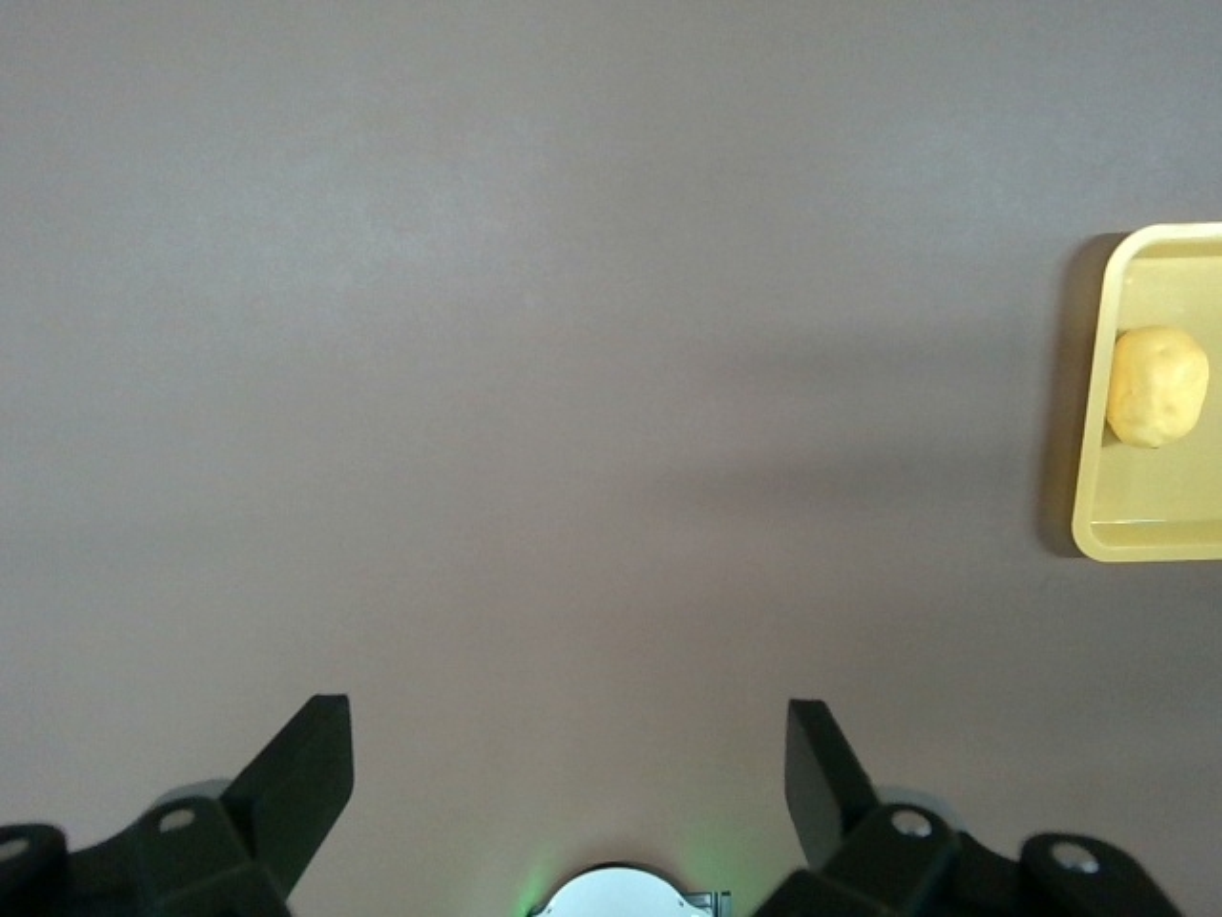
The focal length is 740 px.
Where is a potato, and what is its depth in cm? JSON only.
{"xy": [1156, 384], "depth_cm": 54.9}
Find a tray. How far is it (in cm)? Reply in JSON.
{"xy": [1091, 488], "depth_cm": 58.6}
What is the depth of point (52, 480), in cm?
60.4
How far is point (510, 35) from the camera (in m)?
0.524
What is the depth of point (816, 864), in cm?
12.2
